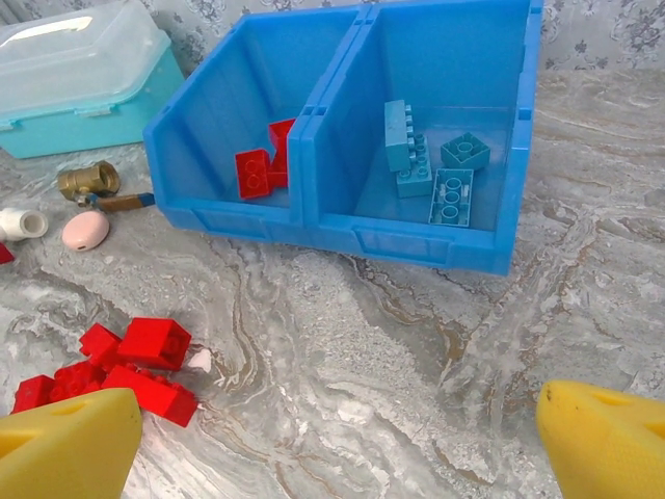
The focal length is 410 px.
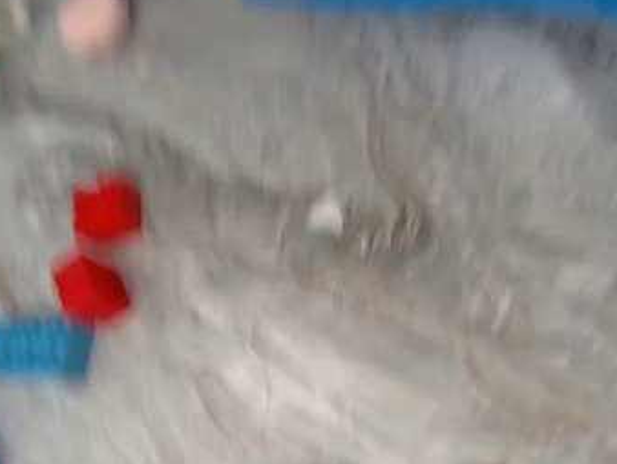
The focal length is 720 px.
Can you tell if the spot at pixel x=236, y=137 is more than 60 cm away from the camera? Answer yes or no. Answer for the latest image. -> no
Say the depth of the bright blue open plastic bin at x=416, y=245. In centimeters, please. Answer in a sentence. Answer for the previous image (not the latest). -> The camera is separated from the bright blue open plastic bin at x=416, y=245 by 29.8 cm.
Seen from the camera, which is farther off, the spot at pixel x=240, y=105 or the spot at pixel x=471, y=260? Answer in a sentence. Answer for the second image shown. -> When the spot at pixel x=240, y=105 and the spot at pixel x=471, y=260 are compared by camera distance, the farther is the spot at pixel x=240, y=105.
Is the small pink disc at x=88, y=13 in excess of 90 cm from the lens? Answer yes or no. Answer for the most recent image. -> no
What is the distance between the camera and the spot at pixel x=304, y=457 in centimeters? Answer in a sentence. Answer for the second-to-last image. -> Judging by eye, the spot at pixel x=304, y=457 is 26.9 cm from the camera.
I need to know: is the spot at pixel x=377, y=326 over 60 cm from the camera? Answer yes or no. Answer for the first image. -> no
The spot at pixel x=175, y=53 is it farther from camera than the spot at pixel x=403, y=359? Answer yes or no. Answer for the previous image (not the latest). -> yes
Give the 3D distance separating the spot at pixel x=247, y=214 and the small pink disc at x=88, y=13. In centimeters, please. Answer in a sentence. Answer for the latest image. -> In the real scene, the spot at pixel x=247, y=214 and the small pink disc at x=88, y=13 are separated by 19.2 cm, point to point.
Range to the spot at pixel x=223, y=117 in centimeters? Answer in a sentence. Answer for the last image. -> Measured from the camera, the spot at pixel x=223, y=117 is 42.5 cm away.
